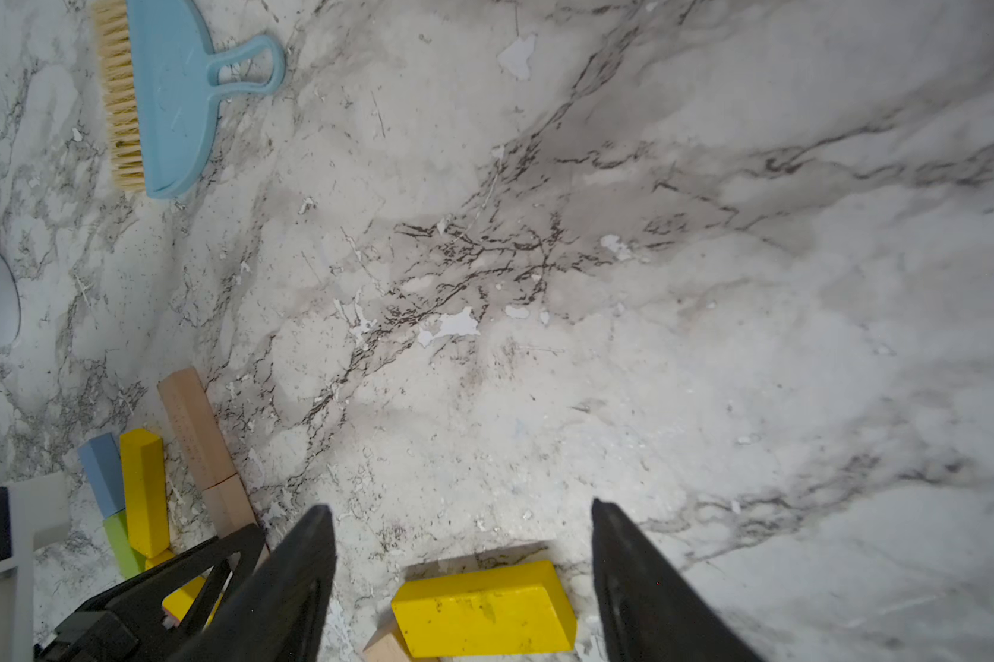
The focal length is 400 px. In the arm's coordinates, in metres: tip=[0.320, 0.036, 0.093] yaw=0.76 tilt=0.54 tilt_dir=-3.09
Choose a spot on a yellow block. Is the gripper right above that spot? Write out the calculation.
Yellow block: at (502, 611)
Going straight down, the gripper lands at: (538, 403)
Offset right in the picture ≈ -0.010 m
Offset up in the picture ≈ -0.089 m
Picture right, in the arm's axes = (cos(yaw), sin(yaw)) = (cos(0.76), sin(0.76)) = (0.725, 0.689)
Picture up, in the arm's axes = (-sin(yaw), cos(yaw)) = (-0.689, 0.725)
Move = offset right × picture right + offset up × picture up = -0.010 × (0.725, 0.689) + (-0.089) × (-0.689, 0.725) = (0.054, -0.071) m
Target = tip + move = (0.320, 0.036) + (0.054, -0.071) = (0.374, -0.035) m
Length of the move = √(0.054² + (-0.071)²) = 0.089 m
Lined up (within 0.02 m)? 0.089 ≥ 0.02, so no
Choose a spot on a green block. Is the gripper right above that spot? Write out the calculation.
Green block: at (118, 529)
Going straight down, the gripper lands at: (538, 403)
Offset right in the picture ≈ -0.338 m
Offset up in the picture ≈ -0.152 m
Picture right, in the arm's axes = (cos(yaw), sin(yaw)) = (cos(0.76), sin(0.76)) = (0.725, 0.689)
Picture up, in the arm's axes = (-sin(yaw), cos(yaw)) = (-0.689, 0.725)
Move = offset right × picture right + offset up × picture up = -0.338 × (0.725, 0.689) + (-0.152) × (-0.689, 0.725) = (-0.140, -0.343) m
Target = tip + move = (0.320, 0.036) + (-0.140, -0.343) = (0.180, -0.307) m
Length of the move = √((-0.140)² + (-0.343)²) = 0.370 m
Lined up (within 0.02 m)? 0.370 ≥ 0.02, so no
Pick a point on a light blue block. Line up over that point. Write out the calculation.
Light blue block: at (98, 450)
Going straight down, the gripper lands at: (538, 403)
Offset right in the picture ≈ -0.358 m
Offset up in the picture ≈ -0.093 m
Picture right, in the arm's axes = (cos(yaw), sin(yaw)) = (cos(0.76), sin(0.76)) = (0.725, 0.689)
Picture up, in the arm's axes = (-sin(yaw), cos(yaw)) = (-0.689, 0.725)
Move = offset right × picture right + offset up × picture up = -0.358 × (0.725, 0.689) + (-0.093) × (-0.689, 0.725) = (-0.195, -0.314) m
Target = tip + move = (0.320, 0.036) + (-0.195, -0.314) = (0.125, -0.278) m
Length of the move = √((-0.195)² + (-0.314)²) = 0.370 m
Lined up before moving (within 0.02 m)? 0.370 ≥ 0.02, so no
